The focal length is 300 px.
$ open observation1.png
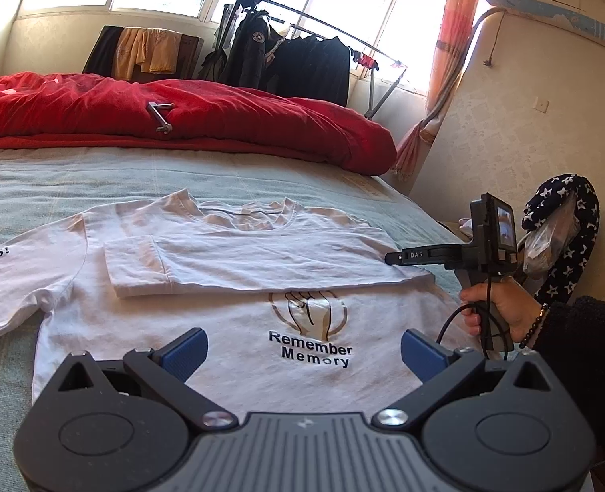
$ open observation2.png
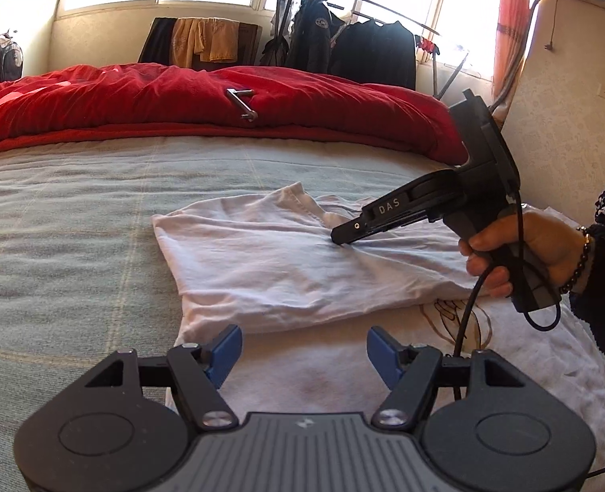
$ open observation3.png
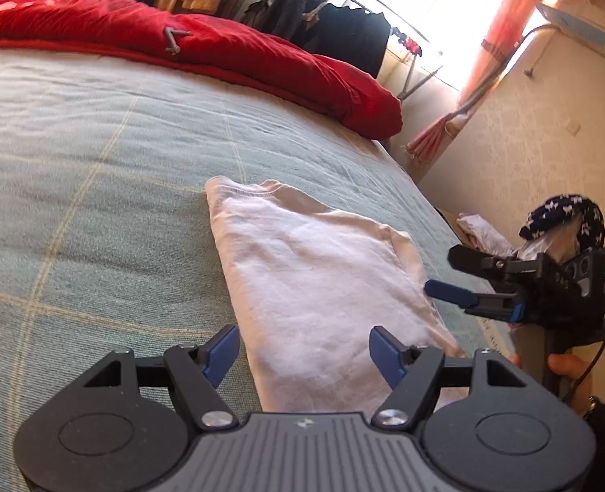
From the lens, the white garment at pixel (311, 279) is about 0.24m away.
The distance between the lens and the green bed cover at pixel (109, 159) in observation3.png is 0.24m.
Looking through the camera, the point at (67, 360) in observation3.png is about 0.11m away.
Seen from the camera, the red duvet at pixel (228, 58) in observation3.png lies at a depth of 0.62m.
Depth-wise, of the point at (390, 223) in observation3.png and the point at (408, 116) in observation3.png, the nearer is the point at (390, 223) in observation3.png.
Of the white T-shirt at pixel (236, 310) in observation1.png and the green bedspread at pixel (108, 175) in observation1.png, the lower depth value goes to the white T-shirt.
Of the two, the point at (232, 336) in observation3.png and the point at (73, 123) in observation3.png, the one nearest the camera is the point at (232, 336) in observation3.png.
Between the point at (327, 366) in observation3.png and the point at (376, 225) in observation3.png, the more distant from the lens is the point at (376, 225) in observation3.png.
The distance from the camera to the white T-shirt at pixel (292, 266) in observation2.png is 0.24m.
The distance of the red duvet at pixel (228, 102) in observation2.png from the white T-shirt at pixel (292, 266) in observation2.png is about 0.48m.
